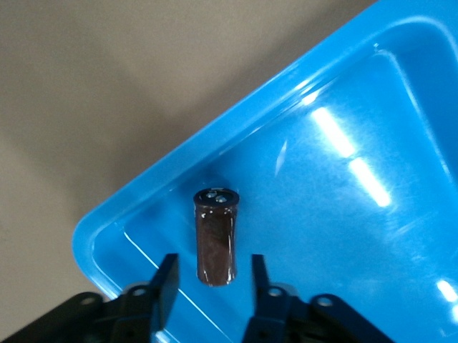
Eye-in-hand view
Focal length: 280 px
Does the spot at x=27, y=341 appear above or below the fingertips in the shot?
below
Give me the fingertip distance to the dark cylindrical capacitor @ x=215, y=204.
46 millimeters
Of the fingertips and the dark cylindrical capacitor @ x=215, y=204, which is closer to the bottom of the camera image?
the fingertips
